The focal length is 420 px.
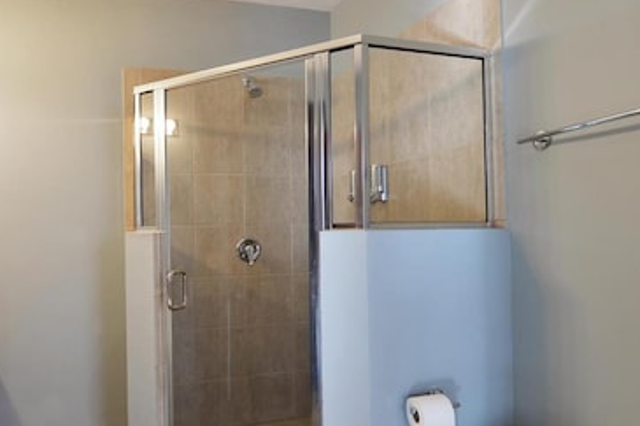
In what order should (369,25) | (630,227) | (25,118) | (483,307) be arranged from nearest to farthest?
1. (630,227)
2. (483,307)
3. (25,118)
4. (369,25)

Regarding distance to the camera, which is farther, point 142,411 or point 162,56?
point 162,56

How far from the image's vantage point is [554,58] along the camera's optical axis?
1.52 m

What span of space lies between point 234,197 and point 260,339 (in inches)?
31.0

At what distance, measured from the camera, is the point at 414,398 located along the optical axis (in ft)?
4.64

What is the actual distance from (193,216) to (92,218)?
0.60 meters

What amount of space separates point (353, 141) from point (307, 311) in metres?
0.65

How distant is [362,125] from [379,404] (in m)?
0.92

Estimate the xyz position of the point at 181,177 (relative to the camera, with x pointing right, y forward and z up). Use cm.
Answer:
(-69, 194, 17)

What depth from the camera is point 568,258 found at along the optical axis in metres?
1.48

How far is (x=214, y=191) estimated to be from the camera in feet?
7.04

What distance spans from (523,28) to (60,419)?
8.88ft

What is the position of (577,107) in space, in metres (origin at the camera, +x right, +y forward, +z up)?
(0.73, 1.46, 0.31)

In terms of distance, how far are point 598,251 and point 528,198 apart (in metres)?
0.27

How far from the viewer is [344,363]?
1.42 metres

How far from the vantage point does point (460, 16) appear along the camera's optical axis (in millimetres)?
1837

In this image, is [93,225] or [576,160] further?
[93,225]

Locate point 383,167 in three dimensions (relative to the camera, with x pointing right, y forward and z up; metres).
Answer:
(0.21, 1.69, 0.17)

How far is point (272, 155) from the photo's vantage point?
6.71 feet

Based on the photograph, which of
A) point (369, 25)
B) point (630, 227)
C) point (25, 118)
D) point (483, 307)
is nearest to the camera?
point (630, 227)

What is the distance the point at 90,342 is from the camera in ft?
6.70

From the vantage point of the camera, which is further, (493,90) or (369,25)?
(369,25)

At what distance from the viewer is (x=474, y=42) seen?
1778mm
